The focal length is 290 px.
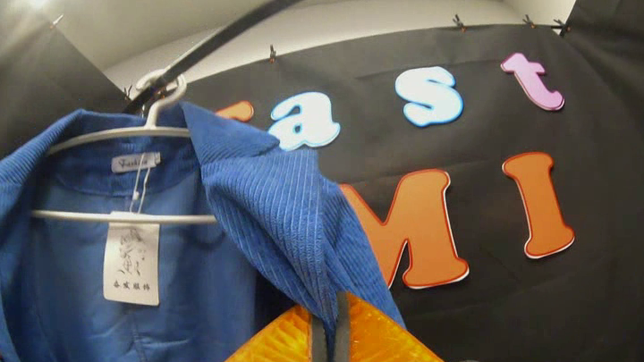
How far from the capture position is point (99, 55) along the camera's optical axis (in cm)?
175.3

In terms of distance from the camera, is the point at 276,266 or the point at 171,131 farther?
the point at 171,131

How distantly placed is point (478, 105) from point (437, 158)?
244mm

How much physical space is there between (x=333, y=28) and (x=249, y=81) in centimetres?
100.8

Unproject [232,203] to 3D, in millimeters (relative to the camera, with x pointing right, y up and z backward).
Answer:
(-50, -14, -155)

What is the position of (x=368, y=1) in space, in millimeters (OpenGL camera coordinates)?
(342, 1517, -1739)

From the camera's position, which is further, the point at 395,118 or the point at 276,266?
the point at 395,118

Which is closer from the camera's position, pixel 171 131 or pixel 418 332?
pixel 171 131

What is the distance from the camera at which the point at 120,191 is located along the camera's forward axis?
23.0 centimetres

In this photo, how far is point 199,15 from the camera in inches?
66.29

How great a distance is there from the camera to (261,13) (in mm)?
218

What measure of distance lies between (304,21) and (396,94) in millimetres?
1384

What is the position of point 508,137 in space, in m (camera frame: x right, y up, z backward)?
(0.511, 0.131, -0.661)

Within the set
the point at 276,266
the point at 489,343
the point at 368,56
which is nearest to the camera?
the point at 276,266

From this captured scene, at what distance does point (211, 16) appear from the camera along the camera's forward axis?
1716mm

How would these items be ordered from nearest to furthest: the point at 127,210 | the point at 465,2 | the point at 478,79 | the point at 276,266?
the point at 276,266 < the point at 127,210 < the point at 478,79 < the point at 465,2

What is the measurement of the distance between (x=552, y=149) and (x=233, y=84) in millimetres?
1129

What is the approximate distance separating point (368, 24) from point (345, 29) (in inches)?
6.28

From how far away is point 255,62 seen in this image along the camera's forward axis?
1056 millimetres

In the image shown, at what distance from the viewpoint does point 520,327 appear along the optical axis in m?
0.476

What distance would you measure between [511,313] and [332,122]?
76.3 centimetres

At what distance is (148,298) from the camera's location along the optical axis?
0.652 ft

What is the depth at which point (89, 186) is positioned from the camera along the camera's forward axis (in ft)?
0.719
